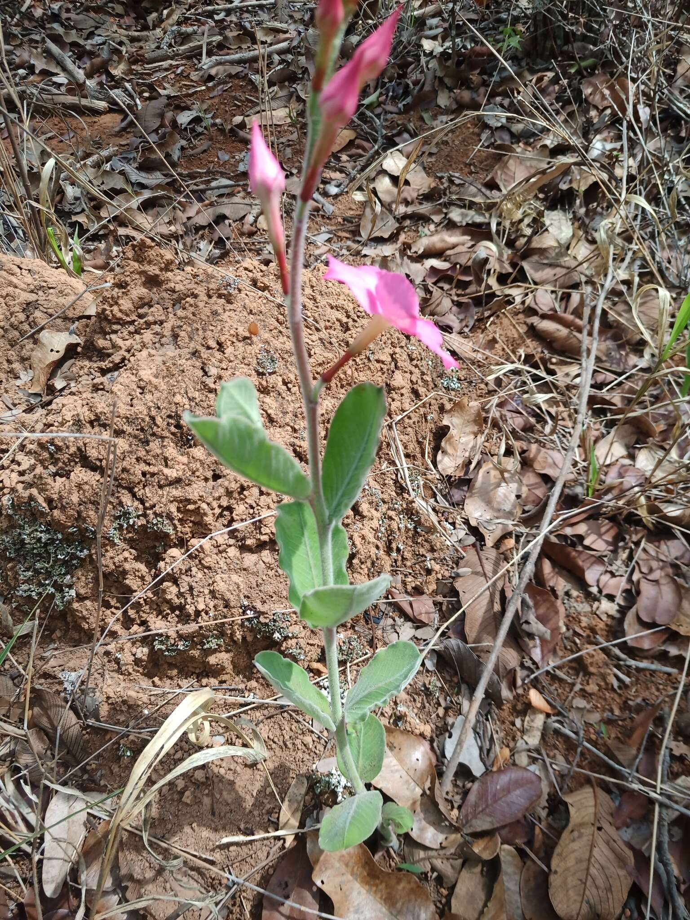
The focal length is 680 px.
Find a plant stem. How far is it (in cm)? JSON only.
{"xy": [315, 453], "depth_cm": 27.0}
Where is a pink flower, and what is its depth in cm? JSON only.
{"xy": [348, 94], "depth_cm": 21.7}
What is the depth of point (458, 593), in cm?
49.0
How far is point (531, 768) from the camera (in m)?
0.424
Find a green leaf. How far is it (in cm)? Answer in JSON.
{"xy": [351, 447], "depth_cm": 29.0}
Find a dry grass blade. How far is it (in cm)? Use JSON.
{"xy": [157, 751], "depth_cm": 34.4}
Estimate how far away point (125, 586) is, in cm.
45.5
